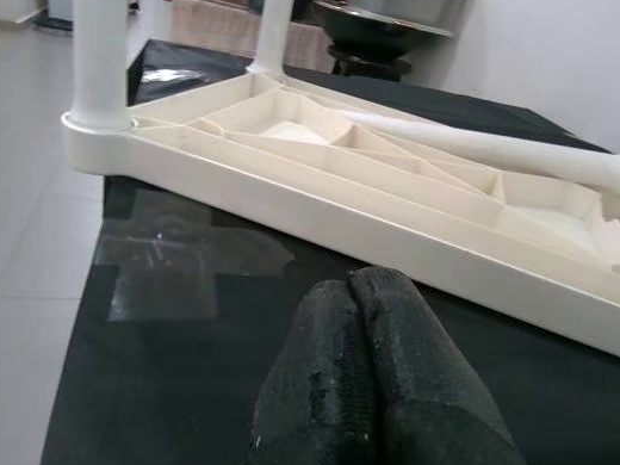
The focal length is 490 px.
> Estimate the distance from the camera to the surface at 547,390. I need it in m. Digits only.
0.282
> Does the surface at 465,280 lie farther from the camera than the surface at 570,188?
No
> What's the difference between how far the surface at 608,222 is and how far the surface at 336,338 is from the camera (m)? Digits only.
0.420
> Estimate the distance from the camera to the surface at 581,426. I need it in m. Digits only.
0.264
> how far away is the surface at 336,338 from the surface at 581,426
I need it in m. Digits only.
0.258
